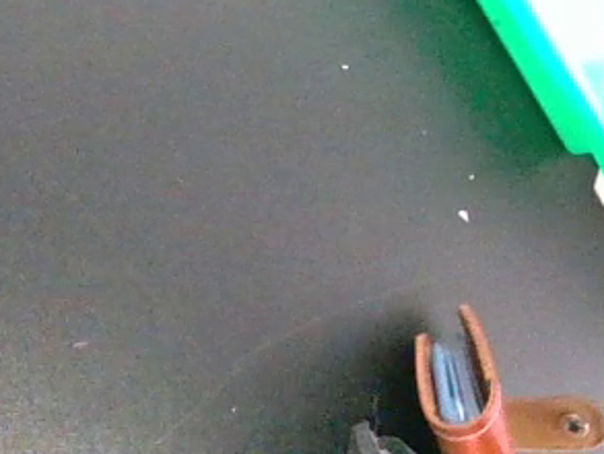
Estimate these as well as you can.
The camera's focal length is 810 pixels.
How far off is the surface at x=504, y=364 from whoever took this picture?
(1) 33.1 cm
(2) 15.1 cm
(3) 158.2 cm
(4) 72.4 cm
1
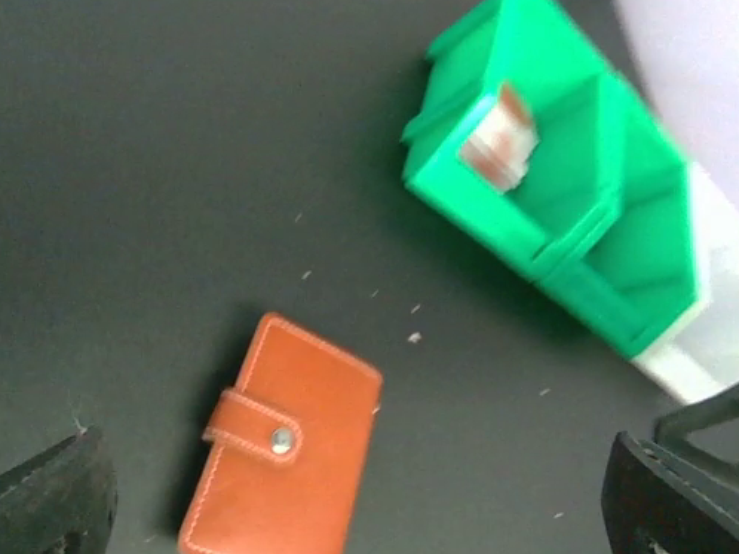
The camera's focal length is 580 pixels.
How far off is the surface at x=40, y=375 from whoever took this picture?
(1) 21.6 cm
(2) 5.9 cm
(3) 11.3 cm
1
